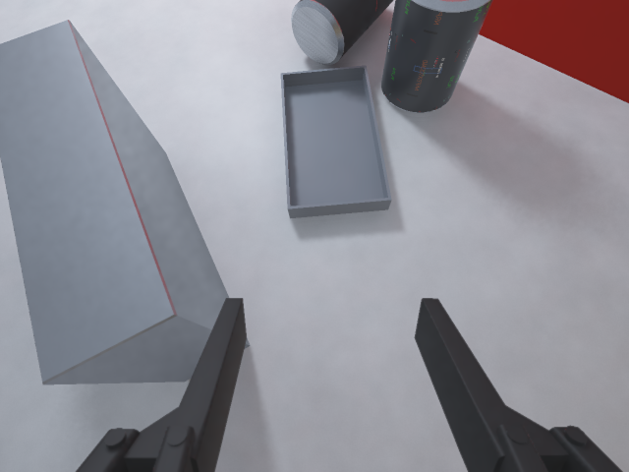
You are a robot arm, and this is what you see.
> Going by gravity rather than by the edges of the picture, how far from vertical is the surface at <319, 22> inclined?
0°
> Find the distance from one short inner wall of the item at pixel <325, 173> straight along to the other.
153 mm
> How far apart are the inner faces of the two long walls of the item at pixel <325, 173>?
84 mm
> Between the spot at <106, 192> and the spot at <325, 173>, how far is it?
195 mm
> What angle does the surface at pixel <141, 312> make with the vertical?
90°
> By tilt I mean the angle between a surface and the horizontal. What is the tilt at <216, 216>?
0°
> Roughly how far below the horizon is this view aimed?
67°
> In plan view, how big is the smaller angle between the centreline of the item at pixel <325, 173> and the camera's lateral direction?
86°
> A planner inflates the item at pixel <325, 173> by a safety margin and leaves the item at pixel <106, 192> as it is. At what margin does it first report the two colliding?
76 mm
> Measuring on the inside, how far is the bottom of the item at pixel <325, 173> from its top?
16 mm
